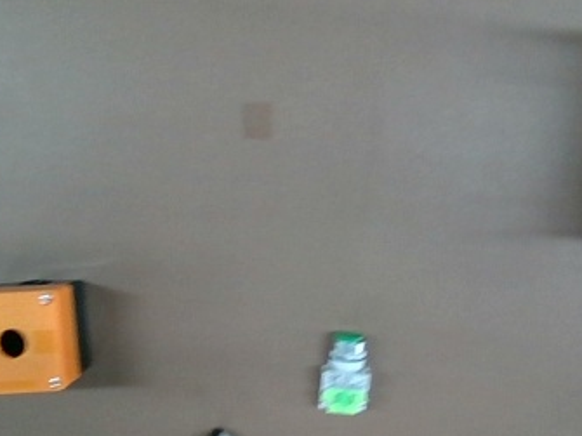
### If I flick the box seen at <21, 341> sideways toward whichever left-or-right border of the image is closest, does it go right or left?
left

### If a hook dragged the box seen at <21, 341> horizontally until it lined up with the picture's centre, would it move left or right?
right

